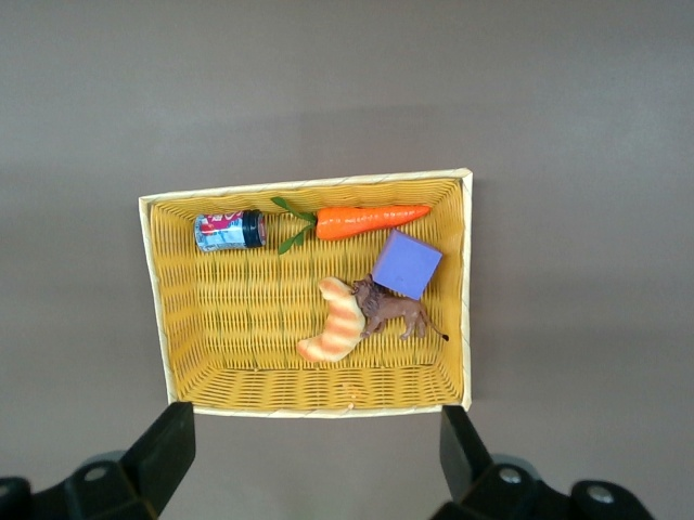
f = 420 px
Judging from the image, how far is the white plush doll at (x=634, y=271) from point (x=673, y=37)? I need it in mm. not in frame
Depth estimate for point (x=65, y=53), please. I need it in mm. 540
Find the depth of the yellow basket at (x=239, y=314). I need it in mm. 578
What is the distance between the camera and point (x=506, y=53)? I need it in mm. 497
